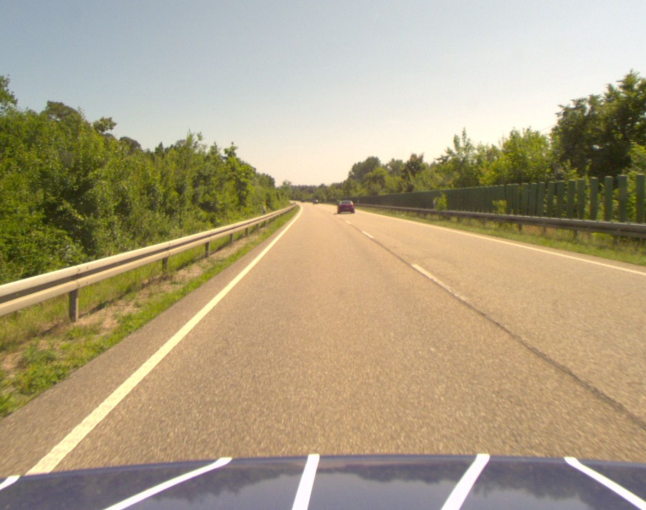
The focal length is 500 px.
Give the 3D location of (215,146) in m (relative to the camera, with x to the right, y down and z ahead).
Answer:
(-6.88, -6.97, 31.30)

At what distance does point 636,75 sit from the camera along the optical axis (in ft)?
81.6

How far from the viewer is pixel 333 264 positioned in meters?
13.0

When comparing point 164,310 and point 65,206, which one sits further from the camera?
point 65,206

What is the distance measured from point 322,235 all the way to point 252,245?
4.72m

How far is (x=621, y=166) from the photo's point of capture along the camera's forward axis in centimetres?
2521

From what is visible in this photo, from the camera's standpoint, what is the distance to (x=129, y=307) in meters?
8.68

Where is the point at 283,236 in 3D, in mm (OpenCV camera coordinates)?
(-1854, -911, 22782)

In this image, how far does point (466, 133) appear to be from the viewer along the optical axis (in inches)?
1422

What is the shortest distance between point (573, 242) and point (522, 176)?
12197mm

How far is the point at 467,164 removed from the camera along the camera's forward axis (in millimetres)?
34126

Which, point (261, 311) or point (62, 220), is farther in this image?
point (62, 220)

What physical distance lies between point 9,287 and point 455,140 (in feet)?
101

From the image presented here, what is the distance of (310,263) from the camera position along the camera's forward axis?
13.1 meters

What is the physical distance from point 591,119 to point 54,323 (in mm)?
25832

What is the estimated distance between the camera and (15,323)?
530 cm

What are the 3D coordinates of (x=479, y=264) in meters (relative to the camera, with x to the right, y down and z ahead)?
(3.68, 0.20, 12.01)

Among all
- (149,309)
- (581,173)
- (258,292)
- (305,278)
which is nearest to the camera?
(149,309)

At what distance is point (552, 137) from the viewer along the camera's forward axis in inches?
1134

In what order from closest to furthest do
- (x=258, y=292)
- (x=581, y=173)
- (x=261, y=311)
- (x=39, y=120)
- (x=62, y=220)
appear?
(x=261, y=311) < (x=258, y=292) < (x=62, y=220) < (x=581, y=173) < (x=39, y=120)

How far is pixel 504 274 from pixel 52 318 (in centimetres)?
844

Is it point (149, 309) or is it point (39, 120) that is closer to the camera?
point (149, 309)

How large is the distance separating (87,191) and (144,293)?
19.1 feet
